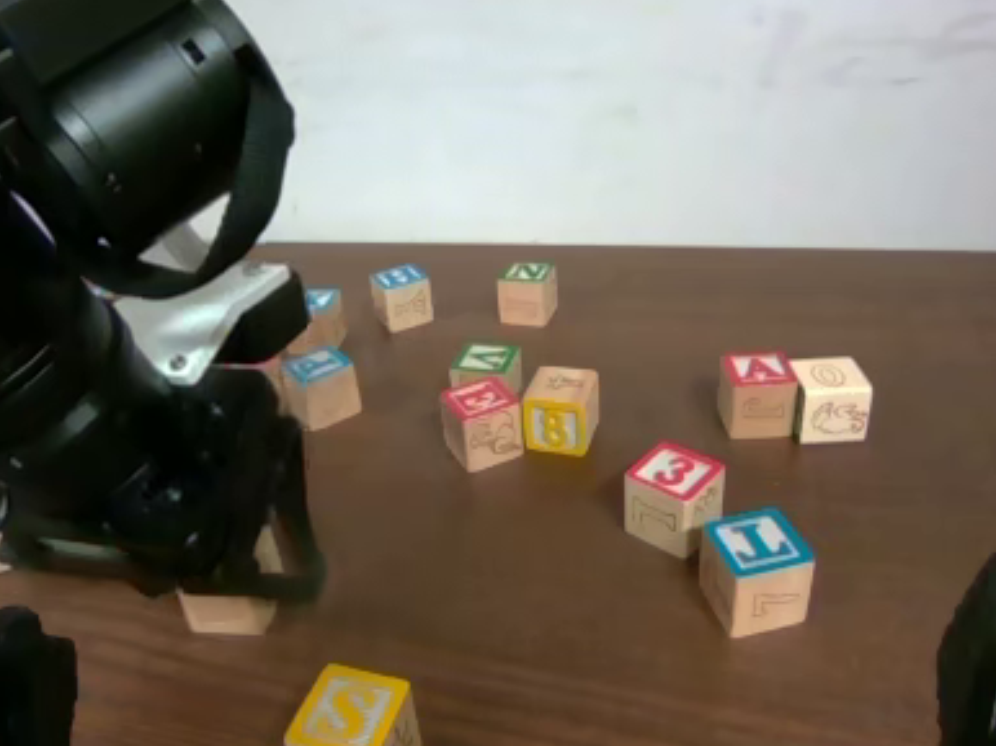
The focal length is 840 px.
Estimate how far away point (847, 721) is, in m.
0.270
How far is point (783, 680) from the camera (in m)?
0.286
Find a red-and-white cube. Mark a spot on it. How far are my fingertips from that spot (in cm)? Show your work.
Where the fingertips would meet: at (463, 661), depth ≈ 9.5 cm
Red-and-white cube: at (674, 481), depth ≈ 33.6 cm
Ahead = object depth - fingertip depth = 33.6 - 9.5 = 24.1 cm
Right of the fingertips ≈ 8.4 cm
Down from the fingertips ≈ 1.6 cm
Straight-line distance = √(ahead² + right² + down²) = √(24.1² + 8.4² + 1.6²) = 25.6 cm
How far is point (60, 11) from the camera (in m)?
0.190
